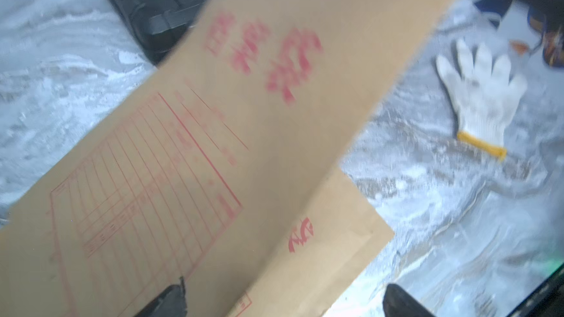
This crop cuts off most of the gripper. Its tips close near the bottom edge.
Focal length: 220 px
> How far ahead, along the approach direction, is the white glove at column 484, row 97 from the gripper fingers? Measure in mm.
303 mm
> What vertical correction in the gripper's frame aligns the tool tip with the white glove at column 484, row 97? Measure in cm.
3.5 cm up
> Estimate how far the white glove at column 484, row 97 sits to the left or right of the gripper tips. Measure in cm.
32.3 cm to the right
